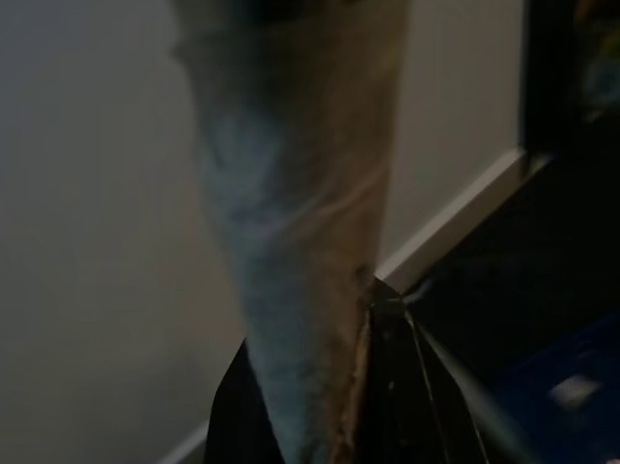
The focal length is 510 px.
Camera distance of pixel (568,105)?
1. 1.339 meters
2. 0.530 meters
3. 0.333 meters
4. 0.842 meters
4
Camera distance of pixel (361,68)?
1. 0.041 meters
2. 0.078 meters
2
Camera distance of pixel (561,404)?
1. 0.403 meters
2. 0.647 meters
2
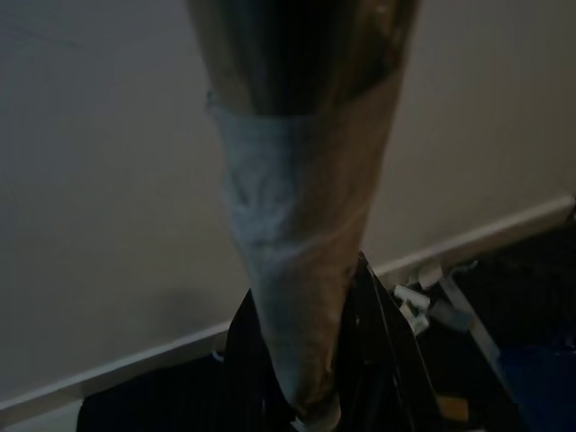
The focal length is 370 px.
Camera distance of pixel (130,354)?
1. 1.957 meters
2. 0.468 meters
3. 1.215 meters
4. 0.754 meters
4
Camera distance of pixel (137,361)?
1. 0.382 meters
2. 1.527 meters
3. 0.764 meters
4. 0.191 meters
3
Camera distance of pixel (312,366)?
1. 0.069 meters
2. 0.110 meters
1
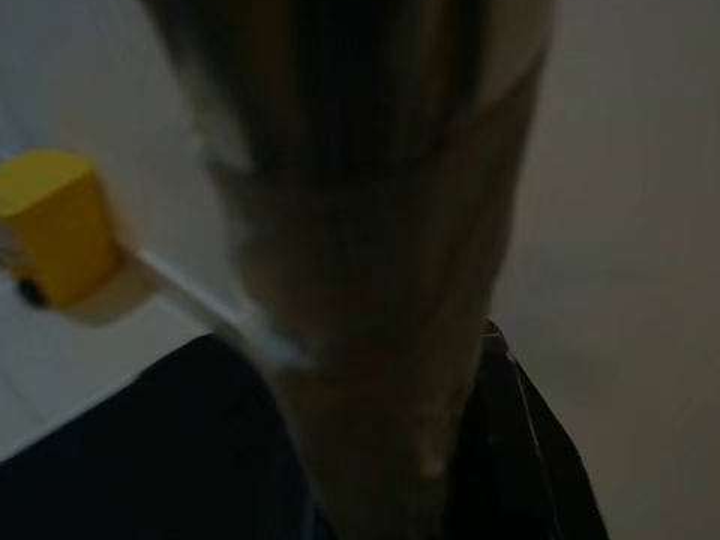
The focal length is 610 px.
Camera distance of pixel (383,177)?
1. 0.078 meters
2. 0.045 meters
2
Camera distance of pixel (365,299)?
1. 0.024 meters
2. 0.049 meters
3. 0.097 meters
2
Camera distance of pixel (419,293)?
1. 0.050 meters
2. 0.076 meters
1
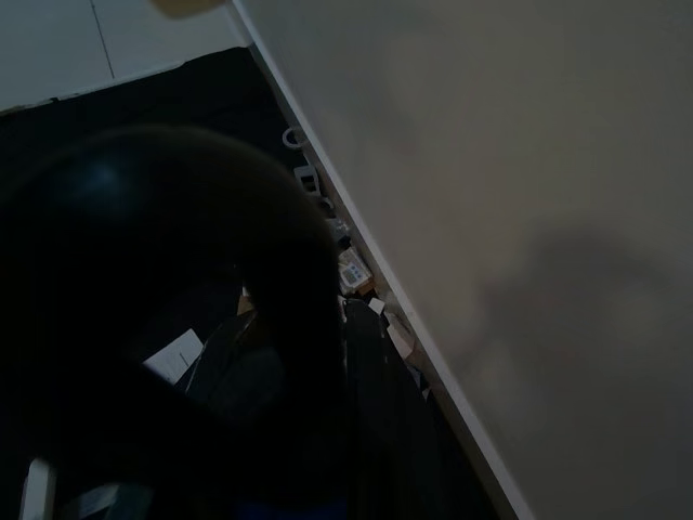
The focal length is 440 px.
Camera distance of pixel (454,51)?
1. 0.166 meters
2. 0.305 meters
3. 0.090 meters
2
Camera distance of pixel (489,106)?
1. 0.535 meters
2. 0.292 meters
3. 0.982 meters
2
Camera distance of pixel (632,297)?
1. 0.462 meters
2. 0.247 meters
2
